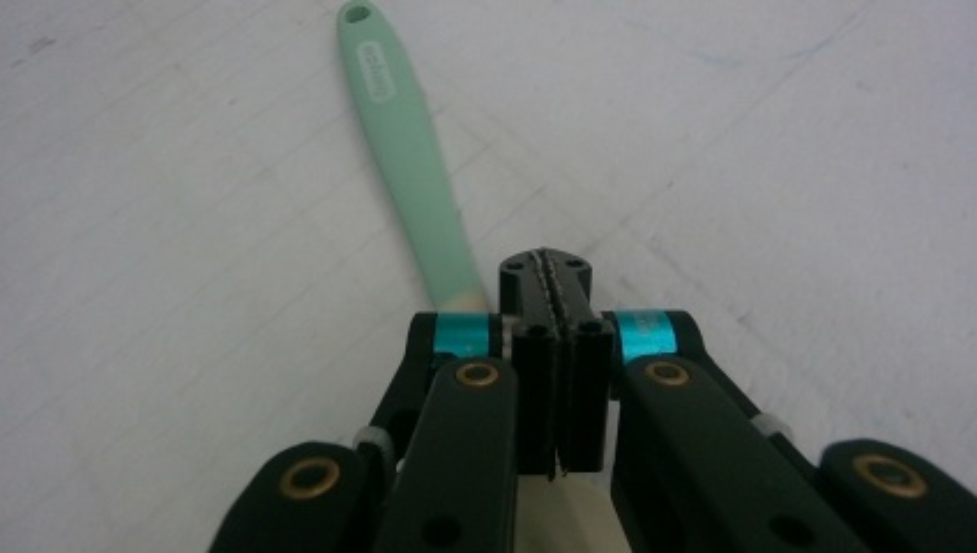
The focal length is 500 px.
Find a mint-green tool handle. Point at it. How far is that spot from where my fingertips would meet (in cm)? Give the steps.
Where the fingertips would meet: pixel (527, 305), depth ≈ 11.2 cm
Mint-green tool handle: pixel (388, 97), depth ≈ 13.8 cm
Ahead = object depth - fingertip depth = 13.8 - 11.2 = 2.6 cm
Right of the fingertips ≈ -3.6 cm
Down from the fingertips ≈ -5.6 cm
Distance = √(ahead² + right² + down²) = √(2.6² + (-3.6)² + (-5.6)²) = 7.1 cm
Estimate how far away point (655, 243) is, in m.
0.12
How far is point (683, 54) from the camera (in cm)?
13.7
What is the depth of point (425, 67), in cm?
14.6
